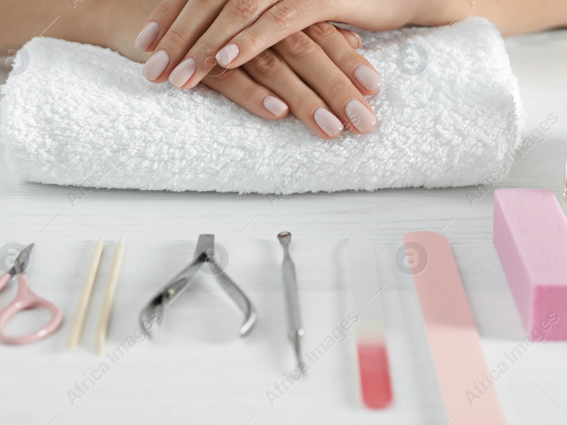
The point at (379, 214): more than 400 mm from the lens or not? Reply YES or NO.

YES

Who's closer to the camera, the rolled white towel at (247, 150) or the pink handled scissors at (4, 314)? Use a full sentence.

In the comparison between the rolled white towel at (247, 150) and the pink handled scissors at (4, 314), the closer to the camera is the pink handled scissors.

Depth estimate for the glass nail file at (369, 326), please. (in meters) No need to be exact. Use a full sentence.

The camera is separated from the glass nail file at (369, 326) by 0.47 m.

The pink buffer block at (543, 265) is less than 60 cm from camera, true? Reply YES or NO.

YES

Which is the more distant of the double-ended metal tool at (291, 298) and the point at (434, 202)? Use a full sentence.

When the double-ended metal tool at (291, 298) and the point at (434, 202) are compared by camera distance, the farther is the point at (434, 202).

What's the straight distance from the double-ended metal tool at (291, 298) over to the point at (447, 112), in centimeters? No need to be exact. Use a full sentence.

The 3D distance between the double-ended metal tool at (291, 298) and the point at (447, 112) comes to 16 cm.

